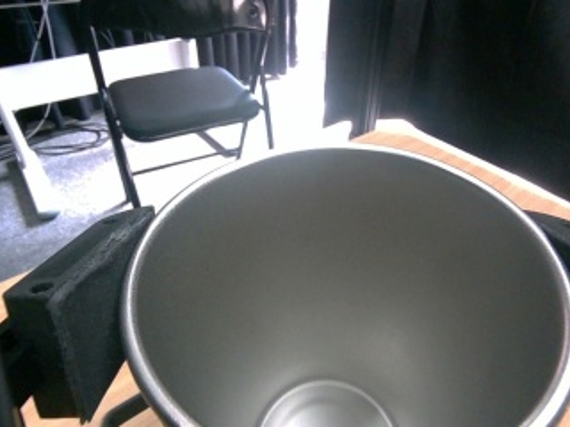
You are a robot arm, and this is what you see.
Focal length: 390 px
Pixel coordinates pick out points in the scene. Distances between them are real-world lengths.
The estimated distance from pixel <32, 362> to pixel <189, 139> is 6 feet.
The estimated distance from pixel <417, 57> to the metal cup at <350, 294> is 5 feet.
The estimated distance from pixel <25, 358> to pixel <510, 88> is 5 feet.
